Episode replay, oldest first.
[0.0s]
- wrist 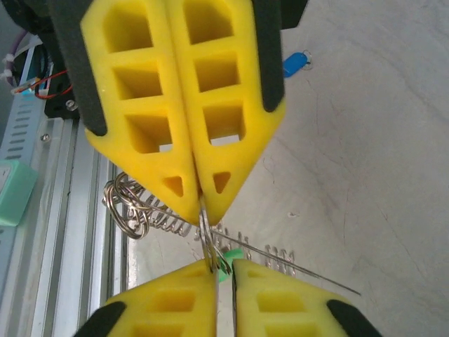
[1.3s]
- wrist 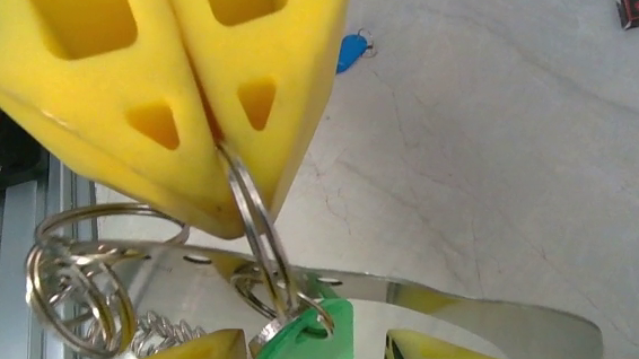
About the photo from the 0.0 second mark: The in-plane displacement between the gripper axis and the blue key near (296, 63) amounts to 95 mm to the right and 38 mm up.
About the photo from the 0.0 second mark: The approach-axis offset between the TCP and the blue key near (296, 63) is 316 mm.
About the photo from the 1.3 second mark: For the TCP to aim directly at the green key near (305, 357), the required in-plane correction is 2 mm to the left and 6 mm down.
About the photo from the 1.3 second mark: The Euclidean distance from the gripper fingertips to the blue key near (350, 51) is 319 mm.
